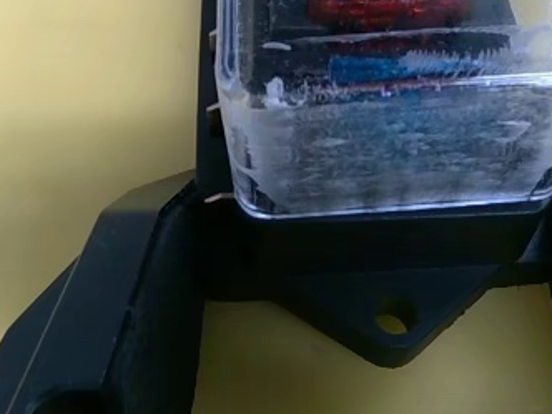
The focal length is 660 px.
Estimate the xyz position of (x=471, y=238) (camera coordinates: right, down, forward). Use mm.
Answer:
(24, 4, 81)

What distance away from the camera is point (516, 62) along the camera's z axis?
0.235 feet

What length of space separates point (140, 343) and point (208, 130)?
3.7 cm

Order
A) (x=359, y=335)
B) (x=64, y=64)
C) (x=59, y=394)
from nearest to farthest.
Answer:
(x=59, y=394) → (x=359, y=335) → (x=64, y=64)

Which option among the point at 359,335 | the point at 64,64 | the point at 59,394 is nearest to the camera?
the point at 59,394

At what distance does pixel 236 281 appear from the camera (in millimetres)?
89

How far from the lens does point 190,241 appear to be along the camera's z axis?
84 mm

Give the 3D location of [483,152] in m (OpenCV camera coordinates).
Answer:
(0.024, -0.007, 0.076)

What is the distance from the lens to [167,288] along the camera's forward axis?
0.074 meters

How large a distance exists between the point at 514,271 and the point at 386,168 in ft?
0.086

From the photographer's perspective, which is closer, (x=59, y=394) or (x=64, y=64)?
(x=59, y=394)

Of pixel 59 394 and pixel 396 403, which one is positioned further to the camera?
pixel 396 403

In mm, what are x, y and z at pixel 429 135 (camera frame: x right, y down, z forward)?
(18, -9, 77)

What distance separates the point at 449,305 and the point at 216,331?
33 mm

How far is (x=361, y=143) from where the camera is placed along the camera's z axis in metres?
0.077

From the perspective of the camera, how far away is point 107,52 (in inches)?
4.82

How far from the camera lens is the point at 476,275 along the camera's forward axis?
8.6 cm

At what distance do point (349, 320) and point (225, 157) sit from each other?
0.088 ft

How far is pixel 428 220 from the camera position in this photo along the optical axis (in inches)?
3.05

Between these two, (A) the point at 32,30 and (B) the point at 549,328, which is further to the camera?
(A) the point at 32,30

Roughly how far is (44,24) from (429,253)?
88mm

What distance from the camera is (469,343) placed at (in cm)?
9.6
